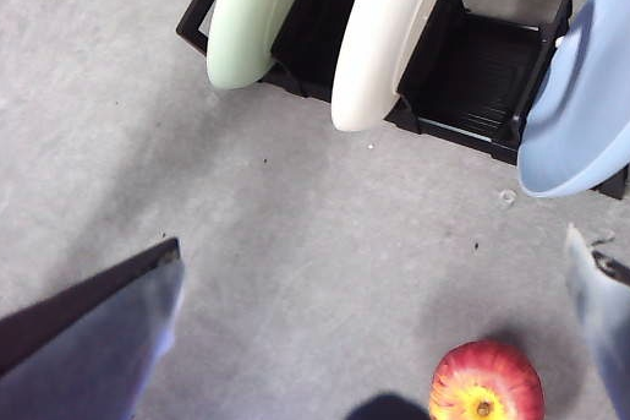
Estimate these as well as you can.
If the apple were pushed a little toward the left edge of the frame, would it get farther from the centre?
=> No
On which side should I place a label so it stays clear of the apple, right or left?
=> Left
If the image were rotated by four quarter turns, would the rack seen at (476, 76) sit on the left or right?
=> Right
